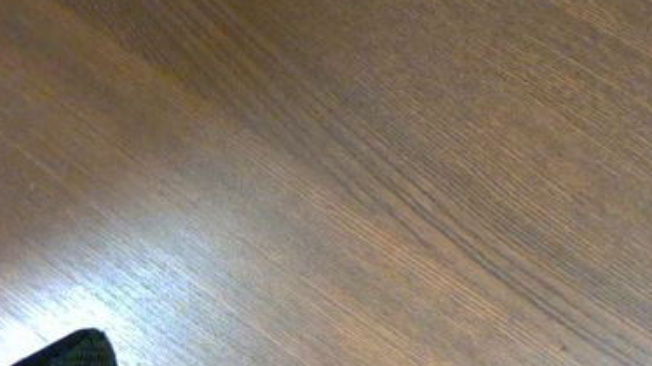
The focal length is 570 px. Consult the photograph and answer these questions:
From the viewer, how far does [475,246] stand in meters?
0.301

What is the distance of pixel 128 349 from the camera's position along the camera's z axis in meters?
0.383

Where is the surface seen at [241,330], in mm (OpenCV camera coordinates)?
(-50, 88, 355)

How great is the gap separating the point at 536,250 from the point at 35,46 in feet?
1.080

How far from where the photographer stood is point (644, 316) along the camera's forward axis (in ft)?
0.909

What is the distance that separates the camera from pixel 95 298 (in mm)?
386

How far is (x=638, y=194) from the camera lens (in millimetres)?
270

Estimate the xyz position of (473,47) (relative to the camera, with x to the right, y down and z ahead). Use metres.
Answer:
(0.078, -0.071, 0.288)

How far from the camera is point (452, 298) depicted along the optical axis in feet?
1.014

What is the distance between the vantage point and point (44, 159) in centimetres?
38.6

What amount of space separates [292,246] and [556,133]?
0.162m

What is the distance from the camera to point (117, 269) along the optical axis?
0.378 m

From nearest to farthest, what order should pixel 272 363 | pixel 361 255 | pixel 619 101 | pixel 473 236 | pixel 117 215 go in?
pixel 619 101
pixel 473 236
pixel 361 255
pixel 272 363
pixel 117 215

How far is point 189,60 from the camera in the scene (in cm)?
34.3

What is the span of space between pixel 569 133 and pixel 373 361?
168mm

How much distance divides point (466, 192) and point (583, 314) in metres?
0.089

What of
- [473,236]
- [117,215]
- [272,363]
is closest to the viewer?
[473,236]

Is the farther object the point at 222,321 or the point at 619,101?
the point at 222,321

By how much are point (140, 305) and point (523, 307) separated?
235 mm

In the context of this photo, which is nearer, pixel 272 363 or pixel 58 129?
pixel 272 363

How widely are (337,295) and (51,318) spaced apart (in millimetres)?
199

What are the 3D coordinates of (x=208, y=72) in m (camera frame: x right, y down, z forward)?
(-0.068, -0.065, 0.340)

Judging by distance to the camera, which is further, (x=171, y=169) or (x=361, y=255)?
(x=171, y=169)
